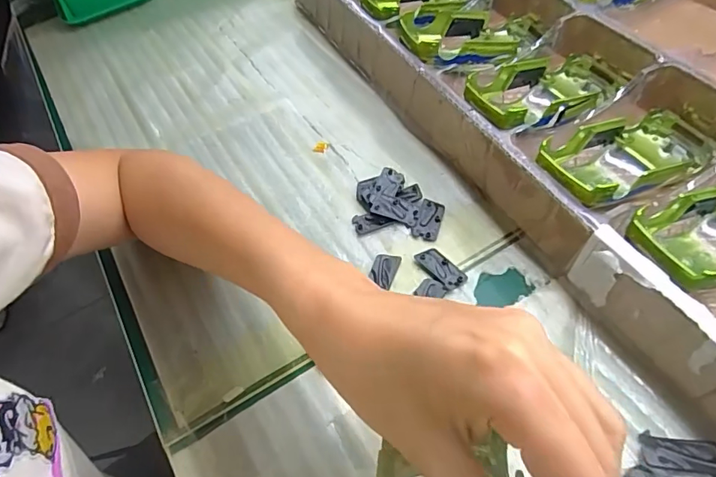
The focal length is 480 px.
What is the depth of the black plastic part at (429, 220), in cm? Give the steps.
Edge pixels: (432, 200), (421, 240)
Real size ≈ 3.0 cm
Size in pixels = √((432 - 421)² + (240 - 200)²) = 41 px
Depth = focal length × real size / size in pixels = 480 × 3.0 / 41 = 35.1 cm
